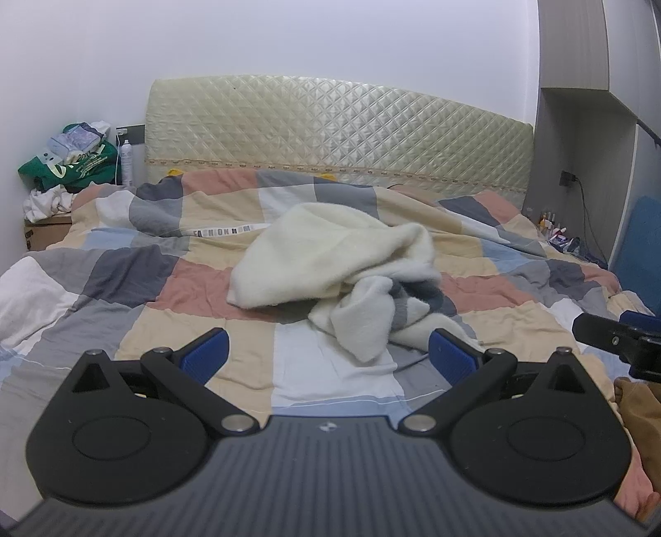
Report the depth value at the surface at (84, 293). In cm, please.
44.6
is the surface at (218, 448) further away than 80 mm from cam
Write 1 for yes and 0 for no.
0
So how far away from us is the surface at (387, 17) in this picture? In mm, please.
1068
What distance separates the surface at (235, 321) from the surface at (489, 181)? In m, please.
1.315
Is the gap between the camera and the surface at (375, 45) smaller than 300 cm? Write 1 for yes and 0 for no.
1
